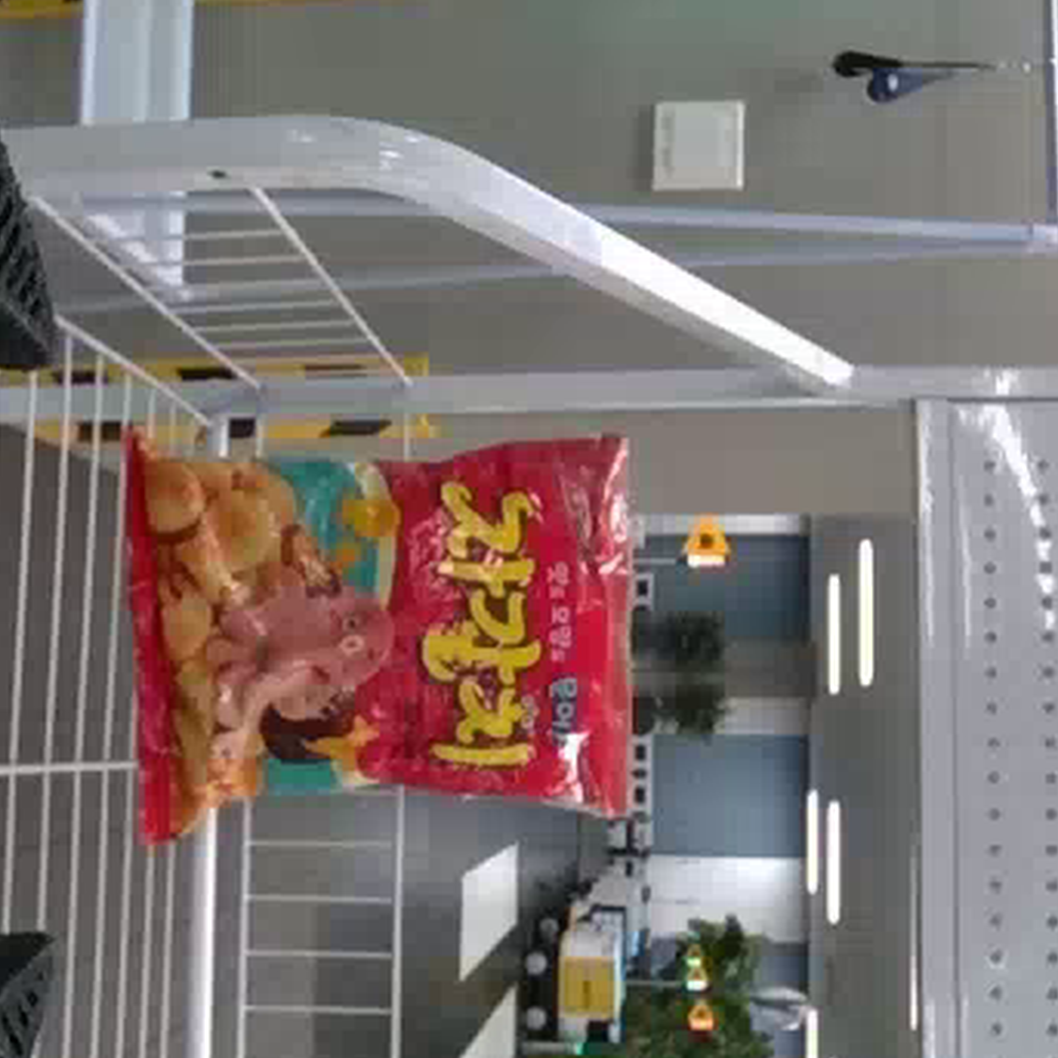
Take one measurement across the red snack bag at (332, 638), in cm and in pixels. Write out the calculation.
Physical span ≈ 21.7 cm
Edges: (137, 638), (627, 638)
Apparent span = 627 − 137 = 490 px
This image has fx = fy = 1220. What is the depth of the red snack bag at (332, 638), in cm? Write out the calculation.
Depth = focal length × physical span / apparent span = 1220 × 21.7 / 490 = 54.0 cm
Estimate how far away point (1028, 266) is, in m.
1.54
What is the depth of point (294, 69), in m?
1.71
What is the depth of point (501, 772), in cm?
54.0
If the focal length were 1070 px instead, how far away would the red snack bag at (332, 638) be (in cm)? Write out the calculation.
Depth = focal length × physical span / apparent span = 1070 × 21.7 / 490 = 47.4 cm
